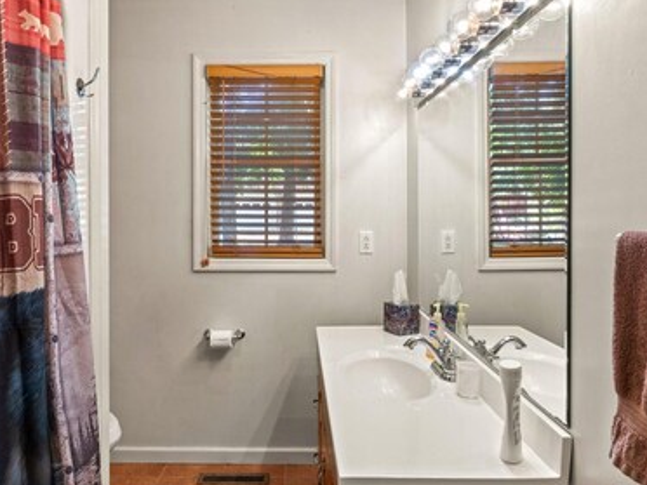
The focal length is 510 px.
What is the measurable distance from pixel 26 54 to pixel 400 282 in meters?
1.70

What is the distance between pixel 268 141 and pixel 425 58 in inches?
35.2

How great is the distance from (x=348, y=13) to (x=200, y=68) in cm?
79

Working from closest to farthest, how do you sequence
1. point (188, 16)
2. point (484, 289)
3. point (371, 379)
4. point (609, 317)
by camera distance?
point (609, 317)
point (484, 289)
point (371, 379)
point (188, 16)

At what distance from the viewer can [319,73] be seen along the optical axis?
249cm

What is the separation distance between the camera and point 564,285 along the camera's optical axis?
3.71ft

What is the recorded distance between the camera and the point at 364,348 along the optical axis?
2.04 metres

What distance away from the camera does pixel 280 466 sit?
2.59m

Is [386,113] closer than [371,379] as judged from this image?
No

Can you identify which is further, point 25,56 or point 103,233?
point 103,233

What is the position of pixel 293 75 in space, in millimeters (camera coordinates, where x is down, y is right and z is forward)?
(-833, -157, 2488)

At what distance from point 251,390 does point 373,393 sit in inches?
43.1

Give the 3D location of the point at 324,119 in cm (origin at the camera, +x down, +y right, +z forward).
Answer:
(-62, 0, 251)

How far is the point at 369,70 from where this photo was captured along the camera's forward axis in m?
2.51

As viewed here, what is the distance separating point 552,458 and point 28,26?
5.05ft

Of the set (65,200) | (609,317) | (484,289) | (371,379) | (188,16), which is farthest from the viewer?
(188,16)

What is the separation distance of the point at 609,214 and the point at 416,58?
1533mm

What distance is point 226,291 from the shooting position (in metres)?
2.54

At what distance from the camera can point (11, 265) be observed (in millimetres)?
1132

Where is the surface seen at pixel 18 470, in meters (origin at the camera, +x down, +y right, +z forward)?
(0.54, -0.73, 1.19)

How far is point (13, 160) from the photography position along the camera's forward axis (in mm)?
1126

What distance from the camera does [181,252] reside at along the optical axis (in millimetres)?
2516

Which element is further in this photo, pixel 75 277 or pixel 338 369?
pixel 338 369
